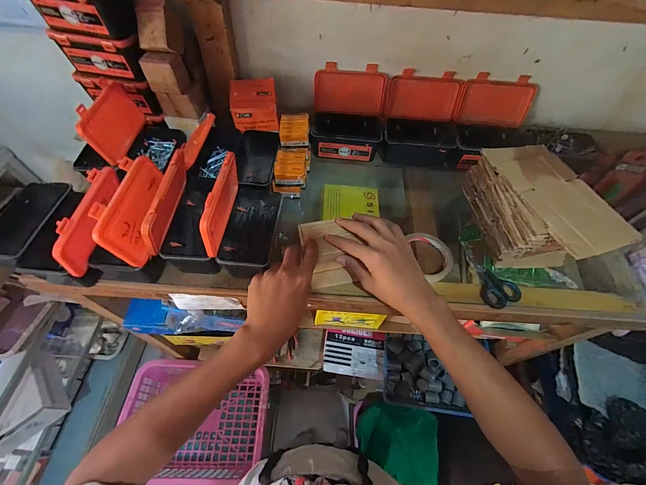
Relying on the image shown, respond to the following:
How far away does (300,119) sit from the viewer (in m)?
0.522

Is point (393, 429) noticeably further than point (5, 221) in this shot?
Yes

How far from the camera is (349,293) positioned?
0.449 metres

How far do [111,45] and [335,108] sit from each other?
0.400 m

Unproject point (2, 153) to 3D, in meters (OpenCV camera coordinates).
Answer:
(-0.884, -0.246, 0.789)

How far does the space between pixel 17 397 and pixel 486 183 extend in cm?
147.7

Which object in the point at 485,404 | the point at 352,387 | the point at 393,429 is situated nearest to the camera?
the point at 485,404

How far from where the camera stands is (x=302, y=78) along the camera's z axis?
58.3 centimetres

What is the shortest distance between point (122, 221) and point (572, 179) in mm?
652

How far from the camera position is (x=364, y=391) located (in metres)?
1.307

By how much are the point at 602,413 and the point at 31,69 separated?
1403 mm

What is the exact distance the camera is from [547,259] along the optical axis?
1.570ft

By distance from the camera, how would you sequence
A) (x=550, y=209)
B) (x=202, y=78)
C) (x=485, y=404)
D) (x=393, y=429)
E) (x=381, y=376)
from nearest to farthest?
(x=485, y=404) → (x=550, y=209) → (x=202, y=78) → (x=381, y=376) → (x=393, y=429)

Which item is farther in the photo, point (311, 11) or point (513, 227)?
point (311, 11)

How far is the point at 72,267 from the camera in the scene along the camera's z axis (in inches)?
14.38

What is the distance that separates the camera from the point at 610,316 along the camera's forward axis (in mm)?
449

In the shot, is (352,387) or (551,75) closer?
(551,75)

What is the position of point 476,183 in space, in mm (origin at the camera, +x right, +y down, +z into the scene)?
(274, -106, 511)

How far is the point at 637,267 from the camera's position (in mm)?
503

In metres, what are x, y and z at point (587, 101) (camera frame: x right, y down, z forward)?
(0.554, -0.294, 0.599)

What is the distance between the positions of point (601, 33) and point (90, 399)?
1981mm

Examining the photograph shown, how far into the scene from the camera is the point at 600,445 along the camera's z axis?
517 millimetres

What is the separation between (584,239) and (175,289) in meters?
0.597
